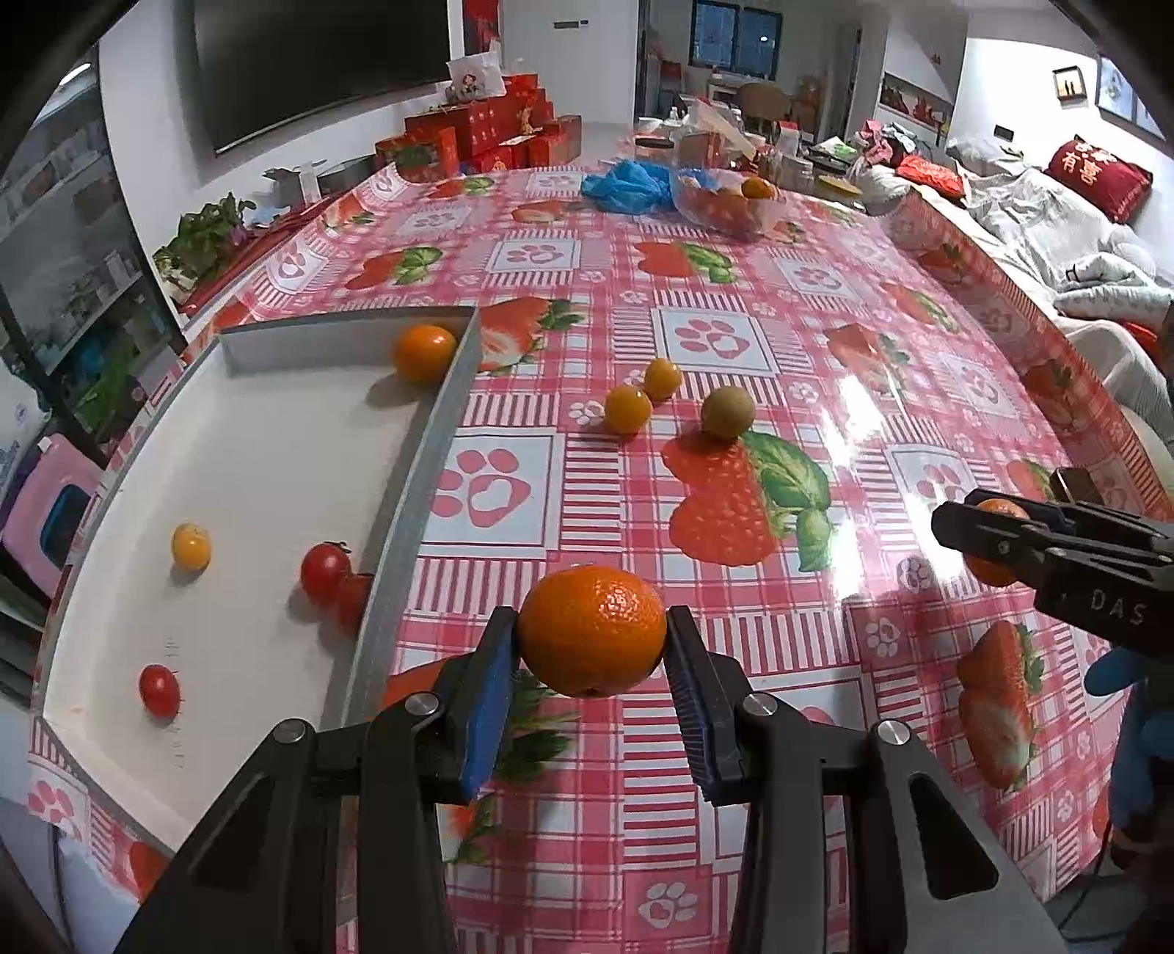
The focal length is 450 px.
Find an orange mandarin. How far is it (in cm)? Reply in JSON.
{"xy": [593, 630], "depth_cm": 10.0}
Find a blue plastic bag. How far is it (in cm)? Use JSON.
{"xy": [628, 184], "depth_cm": 40.1}
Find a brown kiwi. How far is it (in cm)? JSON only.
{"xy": [727, 413], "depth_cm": 20.8}
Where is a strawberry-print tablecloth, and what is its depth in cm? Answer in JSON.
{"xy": [734, 309], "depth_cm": 29.7}
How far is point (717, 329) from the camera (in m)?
0.280
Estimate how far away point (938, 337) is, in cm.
30.8
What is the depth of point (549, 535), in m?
0.189
